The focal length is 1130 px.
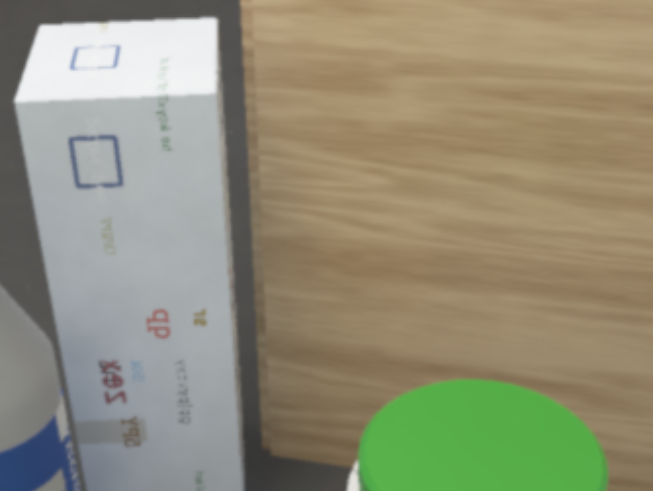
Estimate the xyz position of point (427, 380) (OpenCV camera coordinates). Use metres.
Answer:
(0.043, 0.058, 0.482)

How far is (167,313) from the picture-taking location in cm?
42.6

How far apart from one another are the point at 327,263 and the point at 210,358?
0.063 meters

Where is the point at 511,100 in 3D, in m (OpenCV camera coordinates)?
(0.064, -0.050, 0.408)

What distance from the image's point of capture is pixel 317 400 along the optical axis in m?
0.501

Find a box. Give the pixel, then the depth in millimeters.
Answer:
(139,263), 413 millimeters

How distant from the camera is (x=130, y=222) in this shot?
1.323ft

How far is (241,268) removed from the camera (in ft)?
2.158

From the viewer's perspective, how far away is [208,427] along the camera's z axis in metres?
0.457

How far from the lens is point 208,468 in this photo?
18.50 inches

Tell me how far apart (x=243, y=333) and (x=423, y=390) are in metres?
0.231

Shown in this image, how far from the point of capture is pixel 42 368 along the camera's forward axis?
38.1cm

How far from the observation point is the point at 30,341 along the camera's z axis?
1.247ft
